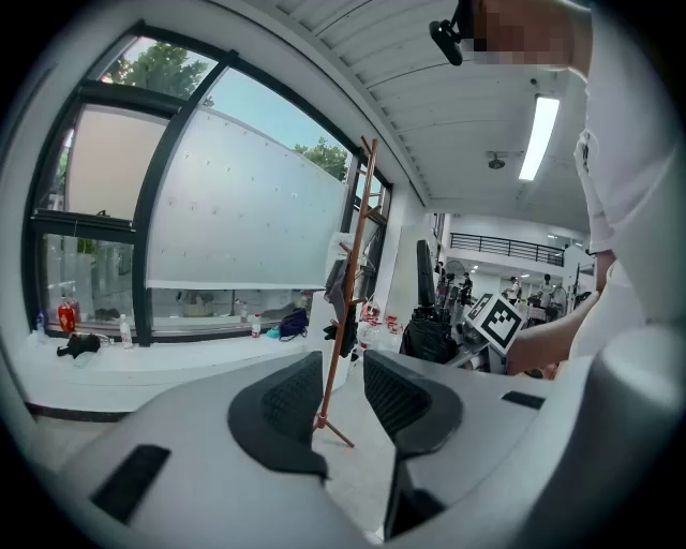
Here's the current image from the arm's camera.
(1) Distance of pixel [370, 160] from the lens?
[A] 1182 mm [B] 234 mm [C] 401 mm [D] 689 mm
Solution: [D] 689 mm
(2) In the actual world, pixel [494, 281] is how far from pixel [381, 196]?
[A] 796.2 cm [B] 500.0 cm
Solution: [B] 500.0 cm
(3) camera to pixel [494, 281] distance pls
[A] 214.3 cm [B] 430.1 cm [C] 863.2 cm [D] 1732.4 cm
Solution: [B] 430.1 cm
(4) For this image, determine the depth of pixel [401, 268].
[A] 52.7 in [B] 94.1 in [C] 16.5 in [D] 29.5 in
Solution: [B] 94.1 in
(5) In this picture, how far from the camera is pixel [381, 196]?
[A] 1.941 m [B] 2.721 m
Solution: [B] 2.721 m
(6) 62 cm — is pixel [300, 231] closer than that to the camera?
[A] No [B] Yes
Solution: [A] No
